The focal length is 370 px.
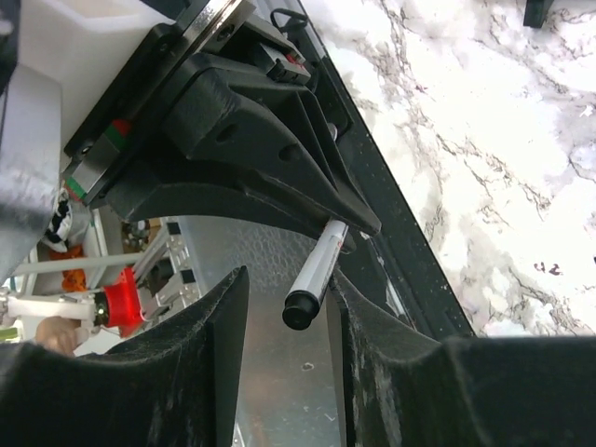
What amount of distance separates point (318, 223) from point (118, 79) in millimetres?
98

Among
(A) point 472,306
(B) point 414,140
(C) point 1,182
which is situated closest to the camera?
(C) point 1,182

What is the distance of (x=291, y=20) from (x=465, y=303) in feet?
1.429

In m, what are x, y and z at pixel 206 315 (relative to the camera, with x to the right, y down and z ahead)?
(-0.024, 0.023, 0.093)

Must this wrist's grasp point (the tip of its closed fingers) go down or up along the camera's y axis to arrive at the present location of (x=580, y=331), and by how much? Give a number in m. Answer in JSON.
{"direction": "down", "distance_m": 0.068}

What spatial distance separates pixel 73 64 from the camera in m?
0.076

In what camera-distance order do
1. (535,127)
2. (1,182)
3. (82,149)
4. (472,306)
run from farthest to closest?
(472,306), (535,127), (82,149), (1,182)

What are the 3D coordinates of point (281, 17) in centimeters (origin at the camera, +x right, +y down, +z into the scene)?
(-2.8, -30.2, 52.3)

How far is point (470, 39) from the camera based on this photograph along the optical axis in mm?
350

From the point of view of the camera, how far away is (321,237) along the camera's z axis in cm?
14.8

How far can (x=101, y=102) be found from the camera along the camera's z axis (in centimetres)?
9.5

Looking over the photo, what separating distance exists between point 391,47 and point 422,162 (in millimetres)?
139

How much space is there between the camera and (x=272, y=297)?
1.940ft

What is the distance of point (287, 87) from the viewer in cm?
14.2

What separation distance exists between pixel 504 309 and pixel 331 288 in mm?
294

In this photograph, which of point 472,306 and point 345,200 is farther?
point 472,306

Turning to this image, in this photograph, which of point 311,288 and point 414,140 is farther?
point 414,140

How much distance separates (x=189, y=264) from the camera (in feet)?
2.593

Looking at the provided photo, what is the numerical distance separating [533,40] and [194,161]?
0.336 m

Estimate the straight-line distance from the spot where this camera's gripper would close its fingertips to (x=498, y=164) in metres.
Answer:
0.279

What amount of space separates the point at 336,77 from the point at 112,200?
42.1 cm

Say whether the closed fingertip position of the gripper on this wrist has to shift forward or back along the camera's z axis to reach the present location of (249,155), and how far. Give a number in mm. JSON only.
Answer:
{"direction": "back", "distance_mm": 33}

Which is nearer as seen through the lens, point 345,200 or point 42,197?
point 42,197

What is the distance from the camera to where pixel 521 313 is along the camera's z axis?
1.084 feet

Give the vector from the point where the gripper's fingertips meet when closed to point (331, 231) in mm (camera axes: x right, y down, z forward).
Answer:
(19, -17, 4)

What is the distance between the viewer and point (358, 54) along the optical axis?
1.464 ft

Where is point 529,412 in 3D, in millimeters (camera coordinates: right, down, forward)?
(19, 16, 30)
